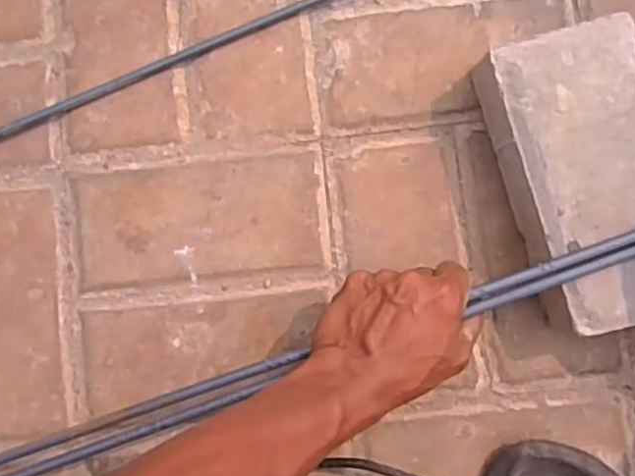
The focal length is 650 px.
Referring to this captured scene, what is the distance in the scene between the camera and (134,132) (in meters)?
0.510

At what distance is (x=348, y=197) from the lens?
20.14 inches

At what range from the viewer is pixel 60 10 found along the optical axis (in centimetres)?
51.1

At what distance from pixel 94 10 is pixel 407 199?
29.8cm

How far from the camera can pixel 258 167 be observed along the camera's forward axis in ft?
1.668

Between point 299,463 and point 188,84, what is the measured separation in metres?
0.305

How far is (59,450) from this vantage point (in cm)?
47.8

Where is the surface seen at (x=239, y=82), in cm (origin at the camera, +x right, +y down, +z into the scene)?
(-6.4, -12.8, 50.9)

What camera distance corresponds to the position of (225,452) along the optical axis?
31.3cm

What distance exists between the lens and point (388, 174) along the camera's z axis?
510mm

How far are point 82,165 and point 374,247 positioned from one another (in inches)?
9.53

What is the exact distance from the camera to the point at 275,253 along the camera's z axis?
510 mm

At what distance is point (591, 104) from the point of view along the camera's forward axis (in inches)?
17.62

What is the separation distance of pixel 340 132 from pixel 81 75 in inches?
8.55

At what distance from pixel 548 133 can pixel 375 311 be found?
172mm

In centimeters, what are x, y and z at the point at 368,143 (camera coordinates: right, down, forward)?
(3.9, -7.8, 51.5)

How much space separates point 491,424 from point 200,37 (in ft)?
1.235

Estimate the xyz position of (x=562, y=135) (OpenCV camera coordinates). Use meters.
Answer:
(0.167, -0.073, 0.449)
